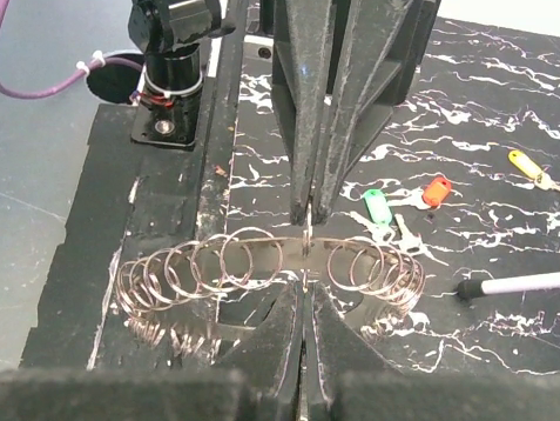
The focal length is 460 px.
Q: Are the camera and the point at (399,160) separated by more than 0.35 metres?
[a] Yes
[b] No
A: [a] Yes
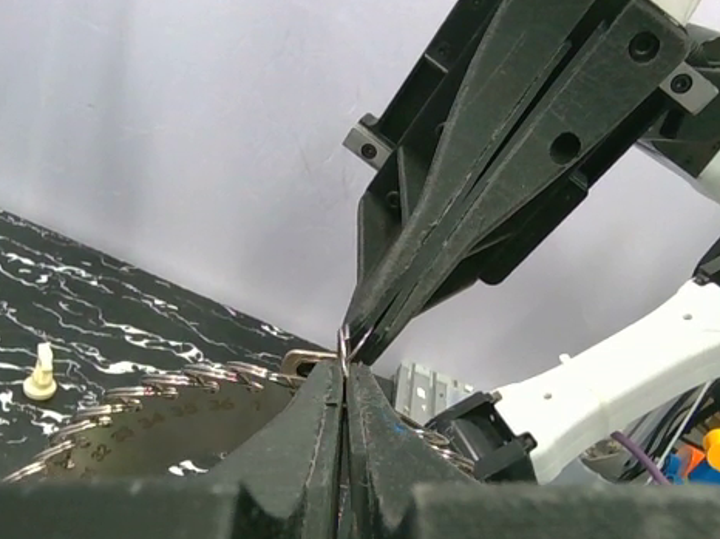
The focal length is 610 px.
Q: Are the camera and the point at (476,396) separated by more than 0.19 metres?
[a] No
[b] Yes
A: [b] Yes
